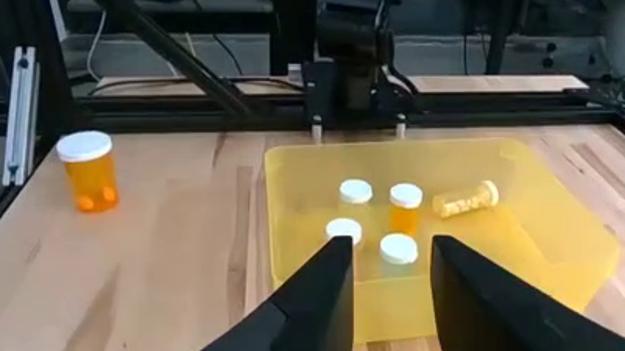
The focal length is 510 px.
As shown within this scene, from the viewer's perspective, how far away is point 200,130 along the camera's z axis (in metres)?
0.63

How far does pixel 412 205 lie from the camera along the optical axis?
0.40 metres

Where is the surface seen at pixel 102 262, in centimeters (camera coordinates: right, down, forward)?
(-17.2, 7.1, 43.1)

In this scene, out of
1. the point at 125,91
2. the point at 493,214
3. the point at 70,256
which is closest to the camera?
the point at 70,256

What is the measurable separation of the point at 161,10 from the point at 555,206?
0.73 m

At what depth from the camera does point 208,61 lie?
0.95 meters

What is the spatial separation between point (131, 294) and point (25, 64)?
0.31 m

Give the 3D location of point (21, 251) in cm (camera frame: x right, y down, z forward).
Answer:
(-24.2, 6.3, 44.0)

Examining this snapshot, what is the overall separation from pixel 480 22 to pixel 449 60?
38.7 centimetres

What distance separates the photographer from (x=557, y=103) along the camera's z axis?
0.69 m

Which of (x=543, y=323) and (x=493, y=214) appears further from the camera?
(x=493, y=214)

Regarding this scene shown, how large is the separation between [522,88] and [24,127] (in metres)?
0.65

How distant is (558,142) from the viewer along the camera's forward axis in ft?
2.03

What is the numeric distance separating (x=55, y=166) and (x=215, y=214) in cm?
19.8

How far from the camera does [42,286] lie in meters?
0.41

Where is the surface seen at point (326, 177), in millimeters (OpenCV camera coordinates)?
(14, 1, 479)

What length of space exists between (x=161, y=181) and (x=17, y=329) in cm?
19.9

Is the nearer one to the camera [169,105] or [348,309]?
[348,309]

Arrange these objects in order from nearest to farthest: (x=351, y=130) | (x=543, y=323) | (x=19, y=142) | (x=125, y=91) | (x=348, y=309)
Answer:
(x=543, y=323) → (x=348, y=309) → (x=19, y=142) → (x=351, y=130) → (x=125, y=91)

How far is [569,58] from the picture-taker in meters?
3.26

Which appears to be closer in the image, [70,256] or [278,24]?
[70,256]

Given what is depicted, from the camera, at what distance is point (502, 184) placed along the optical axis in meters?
0.50

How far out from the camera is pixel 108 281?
1.350 ft
